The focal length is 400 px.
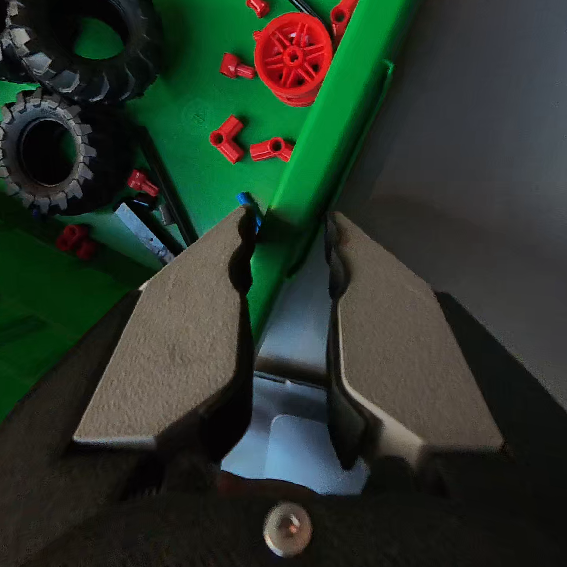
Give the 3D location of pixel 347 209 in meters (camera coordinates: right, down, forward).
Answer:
(0.030, -0.034, 0.178)

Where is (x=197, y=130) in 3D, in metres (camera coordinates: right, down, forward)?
(-0.040, -0.073, 0.182)

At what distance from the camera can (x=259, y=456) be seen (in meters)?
0.194

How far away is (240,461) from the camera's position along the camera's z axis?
0.645 ft

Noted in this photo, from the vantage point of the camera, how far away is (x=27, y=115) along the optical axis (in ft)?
0.560

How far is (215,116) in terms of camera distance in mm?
179

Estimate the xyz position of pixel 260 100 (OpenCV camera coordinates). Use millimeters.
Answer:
(-10, -84, 174)

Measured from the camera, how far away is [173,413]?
70 mm

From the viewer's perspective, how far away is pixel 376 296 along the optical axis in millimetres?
93

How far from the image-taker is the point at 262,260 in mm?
137

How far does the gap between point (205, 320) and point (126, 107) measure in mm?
148

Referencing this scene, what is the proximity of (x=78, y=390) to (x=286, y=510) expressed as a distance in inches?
1.70

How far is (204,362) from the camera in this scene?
0.258ft

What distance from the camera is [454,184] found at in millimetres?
166
